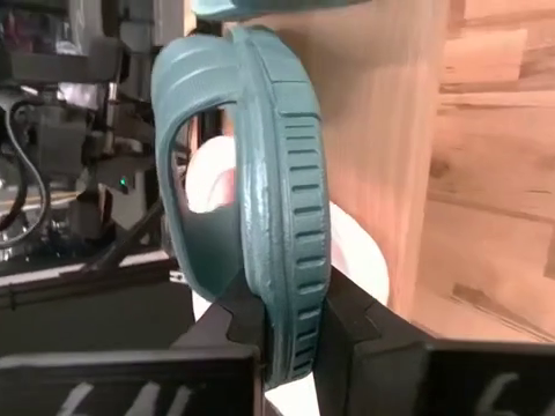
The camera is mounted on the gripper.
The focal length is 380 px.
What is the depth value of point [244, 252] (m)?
About 0.080 meters.
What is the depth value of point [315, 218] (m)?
About 0.079 meters.
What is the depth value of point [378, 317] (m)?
About 0.071 meters.
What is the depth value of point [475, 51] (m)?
About 0.318 meters.
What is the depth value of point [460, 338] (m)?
About 0.354 meters.
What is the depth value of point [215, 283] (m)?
About 0.128 meters.
